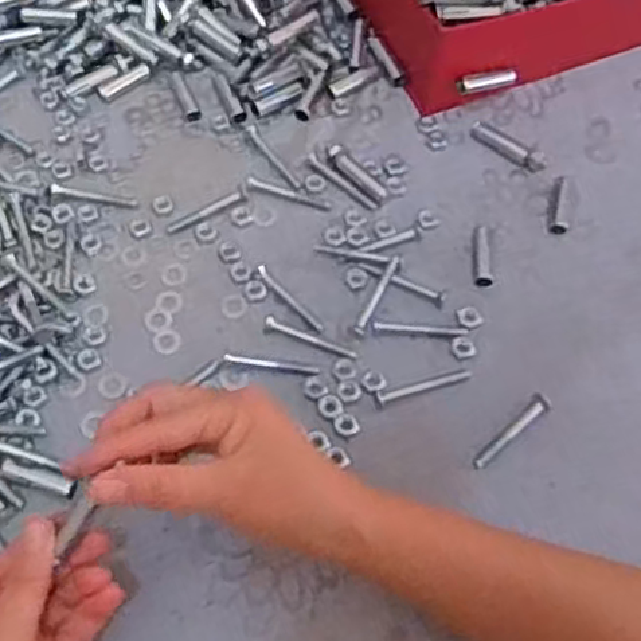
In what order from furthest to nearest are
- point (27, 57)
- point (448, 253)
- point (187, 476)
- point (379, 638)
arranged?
point (27, 57)
point (448, 253)
point (379, 638)
point (187, 476)

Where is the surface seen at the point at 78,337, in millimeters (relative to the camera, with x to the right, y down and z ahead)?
(-140, 10, 534)

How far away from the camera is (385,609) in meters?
0.466

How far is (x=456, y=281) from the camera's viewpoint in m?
0.565

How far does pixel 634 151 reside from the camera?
0.626m

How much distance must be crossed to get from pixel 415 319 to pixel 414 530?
16.2 cm

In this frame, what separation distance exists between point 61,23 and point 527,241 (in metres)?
0.355

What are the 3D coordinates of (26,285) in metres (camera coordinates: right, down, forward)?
(-0.174, -0.021, 0.544)

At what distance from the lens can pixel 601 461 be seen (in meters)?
0.514

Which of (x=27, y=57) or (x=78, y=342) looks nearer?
(x=78, y=342)

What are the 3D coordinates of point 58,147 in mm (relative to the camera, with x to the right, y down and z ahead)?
(-173, -114, 604)

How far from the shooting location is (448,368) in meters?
0.536

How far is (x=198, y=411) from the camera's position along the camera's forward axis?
0.428m

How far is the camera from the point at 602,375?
0.537 metres

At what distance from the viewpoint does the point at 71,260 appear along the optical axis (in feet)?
1.846

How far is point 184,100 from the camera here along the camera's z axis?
630 mm

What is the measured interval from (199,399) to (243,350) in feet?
0.325

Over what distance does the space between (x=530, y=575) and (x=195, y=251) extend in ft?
0.906

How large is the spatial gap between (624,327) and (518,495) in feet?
0.412

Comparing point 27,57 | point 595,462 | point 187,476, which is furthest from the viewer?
point 27,57

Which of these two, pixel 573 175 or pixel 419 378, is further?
pixel 573 175

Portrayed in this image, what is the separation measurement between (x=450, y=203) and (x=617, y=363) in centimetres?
14.2
